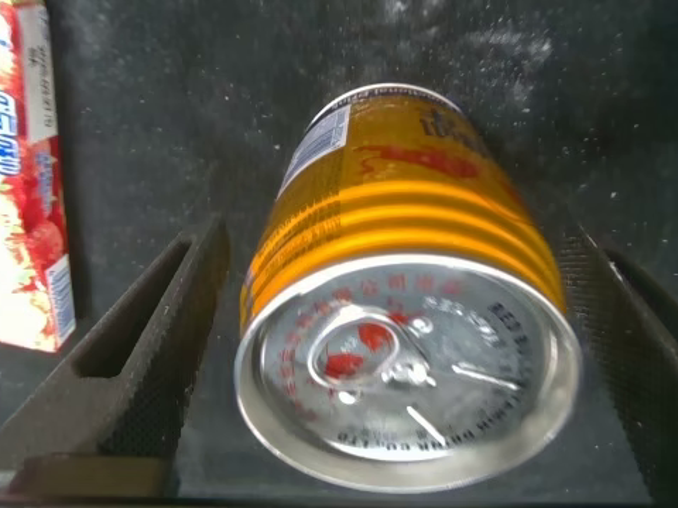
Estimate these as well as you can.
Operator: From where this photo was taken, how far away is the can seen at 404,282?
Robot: Looks like 6.8 cm.
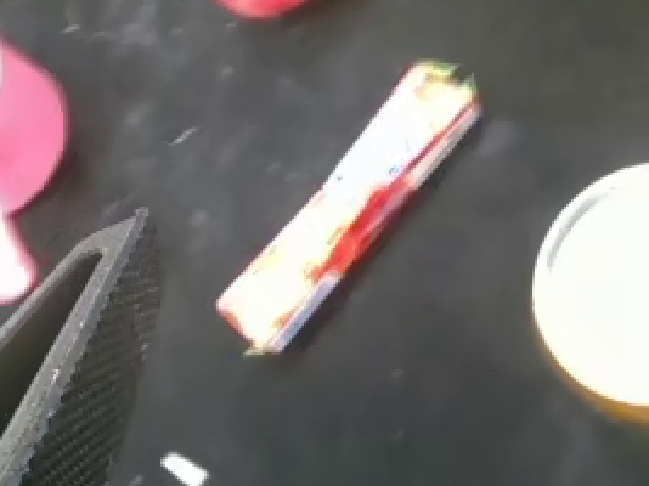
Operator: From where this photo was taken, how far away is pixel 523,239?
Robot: Looks like 29.4 cm.
